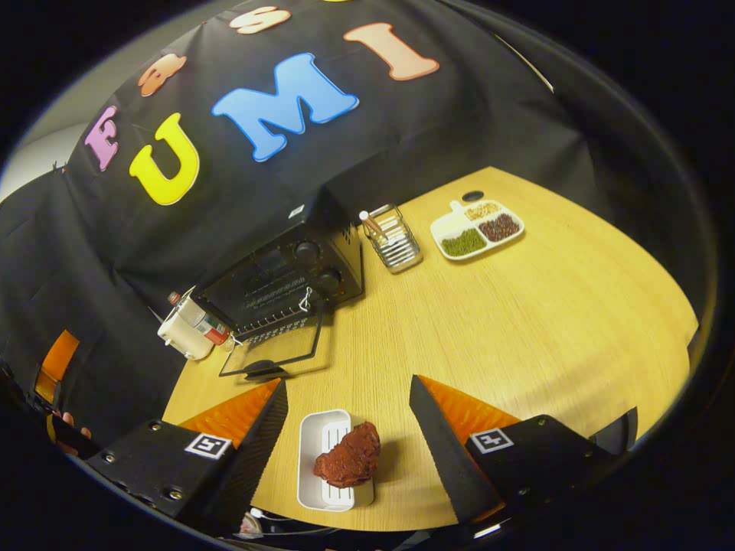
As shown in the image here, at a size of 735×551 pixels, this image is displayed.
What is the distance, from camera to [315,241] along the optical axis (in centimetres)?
36.8

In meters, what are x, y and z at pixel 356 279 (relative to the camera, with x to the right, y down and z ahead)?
(-0.019, 0.008, 0.435)

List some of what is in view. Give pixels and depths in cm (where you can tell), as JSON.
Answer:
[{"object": "small white tray", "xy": [320, 432], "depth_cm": 22.9}, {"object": "food", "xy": [349, 457]}]

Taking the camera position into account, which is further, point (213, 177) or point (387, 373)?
point (213, 177)

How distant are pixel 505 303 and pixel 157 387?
155.7 cm

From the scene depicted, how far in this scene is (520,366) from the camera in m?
0.204

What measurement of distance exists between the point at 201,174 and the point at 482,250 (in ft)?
2.550

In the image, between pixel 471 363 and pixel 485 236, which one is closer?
pixel 471 363

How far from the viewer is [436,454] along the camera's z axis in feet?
0.269

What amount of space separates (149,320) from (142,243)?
40.6 centimetres

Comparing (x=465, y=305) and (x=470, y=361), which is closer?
(x=470, y=361)

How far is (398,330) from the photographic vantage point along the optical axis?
1.129 ft

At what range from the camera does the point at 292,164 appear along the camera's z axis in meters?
0.584

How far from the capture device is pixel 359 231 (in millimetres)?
671

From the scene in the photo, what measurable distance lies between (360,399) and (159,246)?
927 millimetres

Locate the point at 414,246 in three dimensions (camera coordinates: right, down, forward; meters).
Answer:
(0.087, -0.061, 0.441)

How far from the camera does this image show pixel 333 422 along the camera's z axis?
241 mm

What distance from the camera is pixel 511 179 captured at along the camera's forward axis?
0.494 meters
